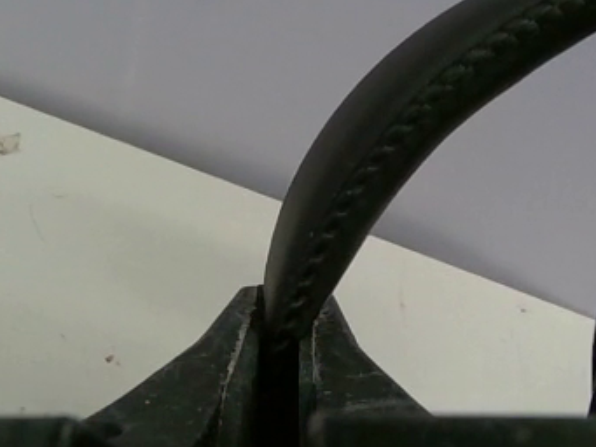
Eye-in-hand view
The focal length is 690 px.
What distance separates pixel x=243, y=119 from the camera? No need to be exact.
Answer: 60 cm
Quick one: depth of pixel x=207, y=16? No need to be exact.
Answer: 53 cm
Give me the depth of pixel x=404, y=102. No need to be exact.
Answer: 10 cm
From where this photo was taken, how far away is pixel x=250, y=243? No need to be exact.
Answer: 62 cm
